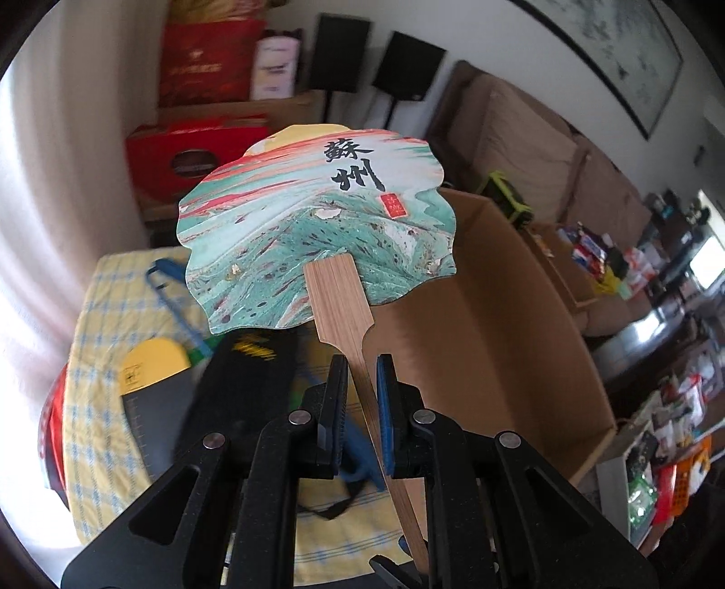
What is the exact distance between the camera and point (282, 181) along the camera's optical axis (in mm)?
139

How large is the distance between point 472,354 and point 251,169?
32.5cm

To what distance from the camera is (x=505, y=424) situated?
0.289 meters

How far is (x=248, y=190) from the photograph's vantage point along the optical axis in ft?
0.454

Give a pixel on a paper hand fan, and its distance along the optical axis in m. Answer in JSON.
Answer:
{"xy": [317, 218], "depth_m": 0.129}

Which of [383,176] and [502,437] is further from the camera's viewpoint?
[383,176]

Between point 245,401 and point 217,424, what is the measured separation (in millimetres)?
32

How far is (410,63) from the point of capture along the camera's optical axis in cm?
61.1

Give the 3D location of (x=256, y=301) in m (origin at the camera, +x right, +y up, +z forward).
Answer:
(-0.049, -0.004, 0.127)

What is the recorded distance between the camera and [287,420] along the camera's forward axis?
2.86 inches

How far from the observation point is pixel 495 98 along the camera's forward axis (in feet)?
2.306

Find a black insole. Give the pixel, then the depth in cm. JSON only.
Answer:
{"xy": [245, 385], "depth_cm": 21.4}

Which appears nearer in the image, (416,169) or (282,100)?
(416,169)

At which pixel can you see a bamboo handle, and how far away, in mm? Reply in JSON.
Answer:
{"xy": [368, 396], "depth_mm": 113}

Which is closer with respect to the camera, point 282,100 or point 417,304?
point 417,304

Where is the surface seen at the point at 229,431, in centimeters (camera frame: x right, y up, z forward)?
(-10.6, -11.1, 18.8)

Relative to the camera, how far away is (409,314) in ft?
1.148

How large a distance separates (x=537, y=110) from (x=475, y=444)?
1219 mm

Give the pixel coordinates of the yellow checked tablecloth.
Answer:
(100, 363)

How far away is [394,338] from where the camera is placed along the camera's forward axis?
0.323 metres

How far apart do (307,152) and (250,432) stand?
20.7cm
